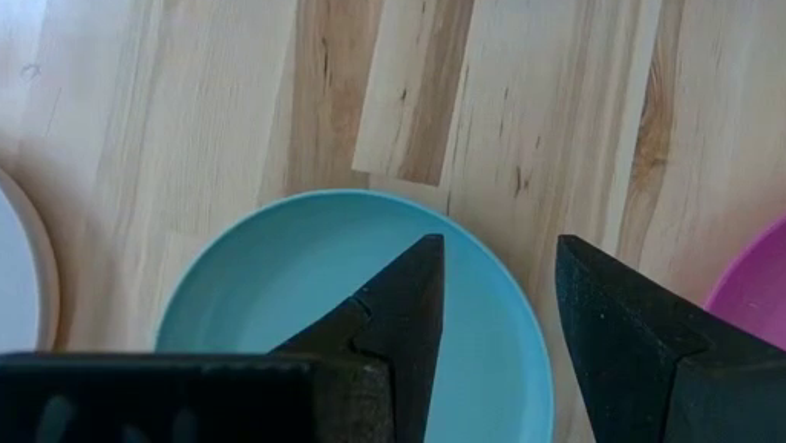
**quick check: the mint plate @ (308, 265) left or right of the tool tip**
left

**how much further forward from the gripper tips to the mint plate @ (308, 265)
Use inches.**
about 4.5 in

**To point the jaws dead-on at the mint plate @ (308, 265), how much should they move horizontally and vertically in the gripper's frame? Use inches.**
left 3.3 in, then down 2.8 in

